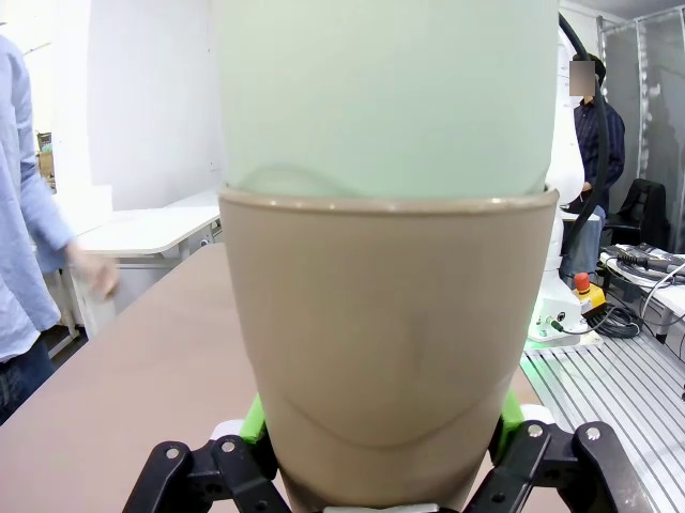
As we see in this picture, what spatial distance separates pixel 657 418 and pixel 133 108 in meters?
2.534

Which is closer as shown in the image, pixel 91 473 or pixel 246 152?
pixel 246 152

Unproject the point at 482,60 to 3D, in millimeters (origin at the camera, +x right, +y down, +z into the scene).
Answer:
(23, -33, 54)

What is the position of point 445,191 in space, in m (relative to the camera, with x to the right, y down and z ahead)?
(0.017, -0.012, 0.062)

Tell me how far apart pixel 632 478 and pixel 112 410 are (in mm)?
447

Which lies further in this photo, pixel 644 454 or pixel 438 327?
pixel 644 454

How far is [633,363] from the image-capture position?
0.629 metres

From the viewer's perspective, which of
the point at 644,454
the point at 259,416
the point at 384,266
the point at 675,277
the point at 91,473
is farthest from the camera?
the point at 675,277

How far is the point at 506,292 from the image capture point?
0.069 meters

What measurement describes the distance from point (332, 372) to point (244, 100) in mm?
53

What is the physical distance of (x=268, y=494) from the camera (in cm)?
7.7

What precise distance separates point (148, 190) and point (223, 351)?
2.041 m

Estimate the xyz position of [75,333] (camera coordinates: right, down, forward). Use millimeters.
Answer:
(-1818, 481, 2166)

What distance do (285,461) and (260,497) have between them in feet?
0.059

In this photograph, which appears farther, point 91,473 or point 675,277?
point 675,277

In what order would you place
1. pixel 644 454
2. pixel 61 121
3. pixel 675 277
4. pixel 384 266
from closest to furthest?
pixel 384 266, pixel 644 454, pixel 675 277, pixel 61 121

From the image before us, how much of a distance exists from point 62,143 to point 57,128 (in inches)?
3.48

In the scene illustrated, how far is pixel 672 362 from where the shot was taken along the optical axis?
0.601 m

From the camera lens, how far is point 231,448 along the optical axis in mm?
94

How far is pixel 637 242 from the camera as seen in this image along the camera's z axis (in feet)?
6.869

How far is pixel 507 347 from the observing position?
0.077 metres

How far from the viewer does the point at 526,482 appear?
7.1cm

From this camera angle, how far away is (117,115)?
1744 millimetres
